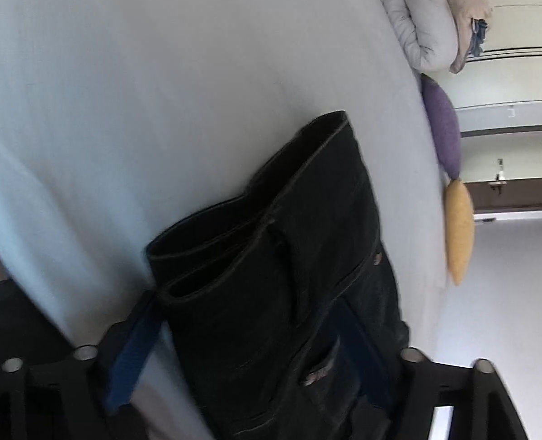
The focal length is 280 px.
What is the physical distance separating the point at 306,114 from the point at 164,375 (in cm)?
23.9

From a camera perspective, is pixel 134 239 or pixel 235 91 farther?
pixel 235 91

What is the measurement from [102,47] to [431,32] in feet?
3.244

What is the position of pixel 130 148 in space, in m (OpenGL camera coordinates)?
(-0.069, 0.036, -0.121)

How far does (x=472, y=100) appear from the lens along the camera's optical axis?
2.050 m

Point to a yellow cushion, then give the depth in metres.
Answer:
(459, 231), 0.991 metres

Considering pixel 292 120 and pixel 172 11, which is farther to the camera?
pixel 292 120

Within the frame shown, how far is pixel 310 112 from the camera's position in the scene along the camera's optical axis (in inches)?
10.03

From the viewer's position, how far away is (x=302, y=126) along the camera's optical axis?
0.239 m

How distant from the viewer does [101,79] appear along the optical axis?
0.350 ft

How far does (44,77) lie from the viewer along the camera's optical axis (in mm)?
82

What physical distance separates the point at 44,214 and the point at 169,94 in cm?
9.4

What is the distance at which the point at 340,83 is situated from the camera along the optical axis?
321 millimetres

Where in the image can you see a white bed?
(122, 91)

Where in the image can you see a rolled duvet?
(425, 1)

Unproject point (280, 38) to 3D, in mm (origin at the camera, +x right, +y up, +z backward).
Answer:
(13, 177, -229)

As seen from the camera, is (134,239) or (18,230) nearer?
(18,230)

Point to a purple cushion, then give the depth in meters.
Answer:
[445, 127], 0.948 meters

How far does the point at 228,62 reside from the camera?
0.572 ft

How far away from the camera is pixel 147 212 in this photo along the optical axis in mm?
128

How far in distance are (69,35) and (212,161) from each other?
0.378 feet
